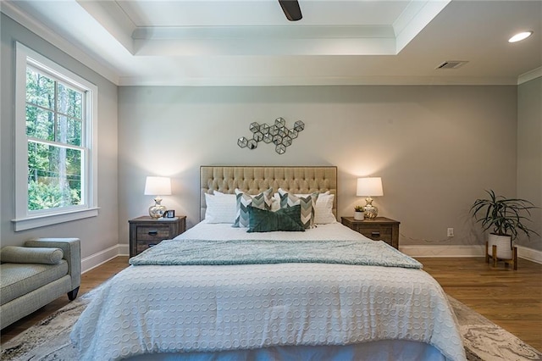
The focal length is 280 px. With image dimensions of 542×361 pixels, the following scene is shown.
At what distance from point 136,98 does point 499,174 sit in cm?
573

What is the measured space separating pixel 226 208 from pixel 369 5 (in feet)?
9.20

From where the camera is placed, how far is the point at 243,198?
11.2 ft

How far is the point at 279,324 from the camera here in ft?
5.19

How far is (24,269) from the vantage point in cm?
225

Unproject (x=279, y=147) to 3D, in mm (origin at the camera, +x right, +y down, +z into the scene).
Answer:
(136, -513, 4234)

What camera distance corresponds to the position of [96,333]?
1574mm

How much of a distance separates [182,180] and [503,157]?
498 centimetres

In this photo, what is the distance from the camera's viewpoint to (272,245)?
2.23 metres

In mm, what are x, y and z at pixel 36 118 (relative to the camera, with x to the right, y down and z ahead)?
(-2444, -650, 2883)

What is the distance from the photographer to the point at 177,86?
425 cm

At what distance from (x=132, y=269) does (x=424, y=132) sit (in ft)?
14.1

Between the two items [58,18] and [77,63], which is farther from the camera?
[77,63]

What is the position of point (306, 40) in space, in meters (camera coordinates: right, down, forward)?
(0.44, -1.70, 3.35)

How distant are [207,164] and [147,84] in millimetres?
1536

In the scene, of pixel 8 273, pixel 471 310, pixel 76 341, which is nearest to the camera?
pixel 76 341

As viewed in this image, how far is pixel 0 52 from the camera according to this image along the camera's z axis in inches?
94.4

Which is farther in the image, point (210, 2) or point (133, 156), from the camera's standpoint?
point (133, 156)

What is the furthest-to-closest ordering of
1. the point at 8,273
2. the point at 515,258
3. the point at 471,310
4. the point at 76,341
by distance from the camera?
the point at 515,258, the point at 471,310, the point at 8,273, the point at 76,341

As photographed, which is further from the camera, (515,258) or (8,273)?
(515,258)

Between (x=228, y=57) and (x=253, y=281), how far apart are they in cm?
280

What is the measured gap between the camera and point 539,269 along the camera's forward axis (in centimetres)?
365

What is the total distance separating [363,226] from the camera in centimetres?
379
